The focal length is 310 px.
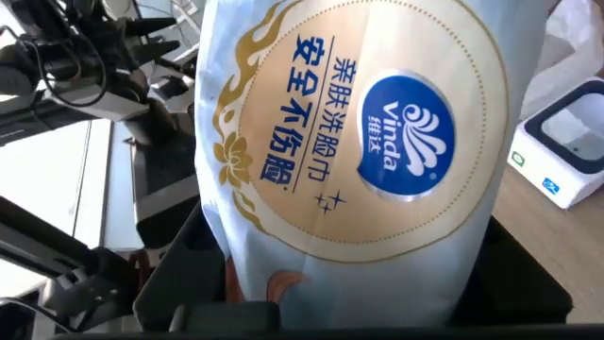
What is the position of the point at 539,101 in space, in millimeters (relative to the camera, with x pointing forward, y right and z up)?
(357, 280, 79)

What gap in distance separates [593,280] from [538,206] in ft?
0.29

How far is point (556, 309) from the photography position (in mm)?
66

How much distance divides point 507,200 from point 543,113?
0.367 ft

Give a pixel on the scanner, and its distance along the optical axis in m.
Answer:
(566, 150), 0.328 m

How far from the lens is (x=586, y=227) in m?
0.34

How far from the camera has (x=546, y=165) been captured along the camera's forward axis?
33.4 cm

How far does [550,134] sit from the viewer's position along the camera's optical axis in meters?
0.34

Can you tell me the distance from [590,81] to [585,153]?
0.10m

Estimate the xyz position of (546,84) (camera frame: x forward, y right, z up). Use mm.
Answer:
(352, 284, 97)

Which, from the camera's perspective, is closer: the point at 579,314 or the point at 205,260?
the point at 205,260

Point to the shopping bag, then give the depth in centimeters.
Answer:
(577, 27), 36.0 centimeters

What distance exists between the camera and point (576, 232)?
34.5 centimetres

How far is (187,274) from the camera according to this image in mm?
76

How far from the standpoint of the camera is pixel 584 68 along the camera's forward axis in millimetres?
352

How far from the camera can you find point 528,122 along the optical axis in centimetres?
35.9
